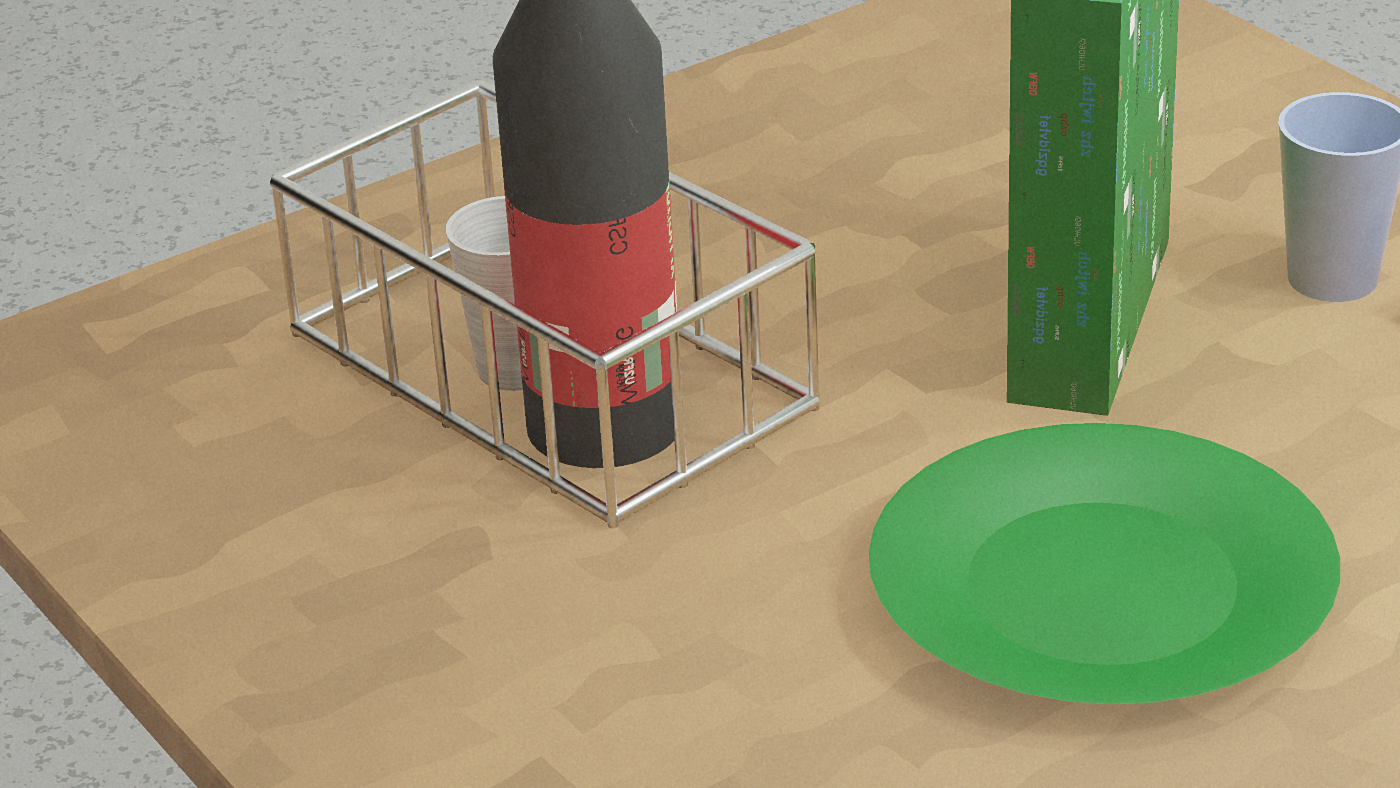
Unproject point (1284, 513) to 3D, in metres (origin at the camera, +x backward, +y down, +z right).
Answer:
(-1.628, 0.062, 0.303)

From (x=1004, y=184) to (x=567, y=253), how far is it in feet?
1.344

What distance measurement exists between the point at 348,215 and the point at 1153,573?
1.603ft

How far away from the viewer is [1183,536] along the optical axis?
1636 mm

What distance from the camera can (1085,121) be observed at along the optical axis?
164.0cm

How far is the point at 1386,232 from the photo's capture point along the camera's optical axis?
1.810 meters

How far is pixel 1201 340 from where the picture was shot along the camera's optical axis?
1.798 metres

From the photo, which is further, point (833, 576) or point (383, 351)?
point (383, 351)

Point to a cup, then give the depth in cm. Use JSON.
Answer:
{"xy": [1338, 191], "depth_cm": 177.5}

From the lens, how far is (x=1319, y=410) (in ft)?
5.687

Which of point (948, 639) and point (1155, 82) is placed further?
point (1155, 82)

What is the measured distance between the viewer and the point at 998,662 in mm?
1541

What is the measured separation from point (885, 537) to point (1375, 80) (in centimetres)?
213.4

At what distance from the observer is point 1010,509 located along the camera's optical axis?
65.32 inches

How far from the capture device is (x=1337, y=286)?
181.8 cm

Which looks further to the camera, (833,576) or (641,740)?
(833,576)

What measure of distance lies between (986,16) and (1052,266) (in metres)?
0.490

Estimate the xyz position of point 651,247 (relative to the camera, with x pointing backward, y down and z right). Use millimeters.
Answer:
(-1658, -78, -26)
